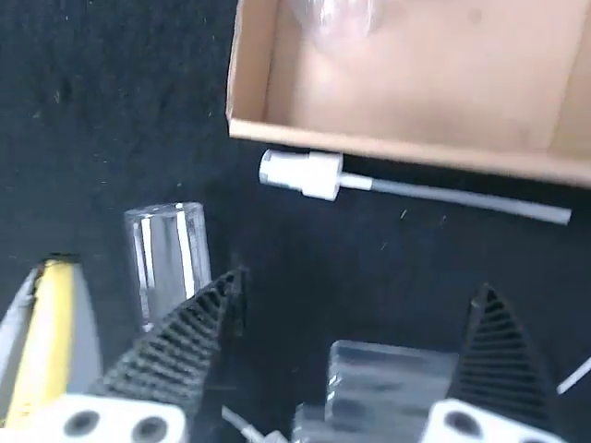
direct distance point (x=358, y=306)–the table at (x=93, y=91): 0.211 metres
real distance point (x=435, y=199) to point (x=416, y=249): 0.029 metres
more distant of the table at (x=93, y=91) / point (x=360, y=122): the table at (x=93, y=91)
